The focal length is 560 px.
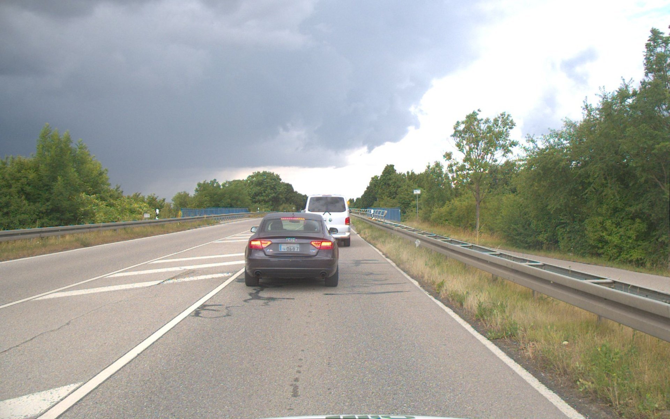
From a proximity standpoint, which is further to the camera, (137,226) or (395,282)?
(137,226)

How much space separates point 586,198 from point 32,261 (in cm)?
1782

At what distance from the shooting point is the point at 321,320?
305 inches

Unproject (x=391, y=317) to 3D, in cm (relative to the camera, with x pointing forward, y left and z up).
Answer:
(799, -71, -150)

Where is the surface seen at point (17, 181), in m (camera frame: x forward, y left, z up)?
(26.43, 15.16, 1.12)

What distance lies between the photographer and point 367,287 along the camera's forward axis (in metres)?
11.0

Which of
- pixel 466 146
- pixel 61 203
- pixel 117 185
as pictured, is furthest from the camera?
pixel 117 185

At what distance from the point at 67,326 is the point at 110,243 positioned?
1696 cm

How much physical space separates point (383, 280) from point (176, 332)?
19.1ft

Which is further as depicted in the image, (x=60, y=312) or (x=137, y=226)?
(x=137, y=226)

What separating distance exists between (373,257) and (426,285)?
6.44m

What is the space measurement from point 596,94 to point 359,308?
11.3 m

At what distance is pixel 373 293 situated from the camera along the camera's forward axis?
10.2 metres

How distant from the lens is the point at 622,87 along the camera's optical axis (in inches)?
587

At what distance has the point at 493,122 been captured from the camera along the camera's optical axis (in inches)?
1131

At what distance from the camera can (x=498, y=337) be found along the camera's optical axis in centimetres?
659

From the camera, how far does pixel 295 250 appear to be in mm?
10262

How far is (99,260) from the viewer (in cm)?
1605

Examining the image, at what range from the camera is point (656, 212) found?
50.7 feet

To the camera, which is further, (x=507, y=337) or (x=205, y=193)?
(x=205, y=193)

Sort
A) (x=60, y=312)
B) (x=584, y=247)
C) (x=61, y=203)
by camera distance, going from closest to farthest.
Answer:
(x=60, y=312) → (x=584, y=247) → (x=61, y=203)

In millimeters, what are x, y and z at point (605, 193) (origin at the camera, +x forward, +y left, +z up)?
(16173, -7601, 350)

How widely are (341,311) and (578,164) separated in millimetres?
14298
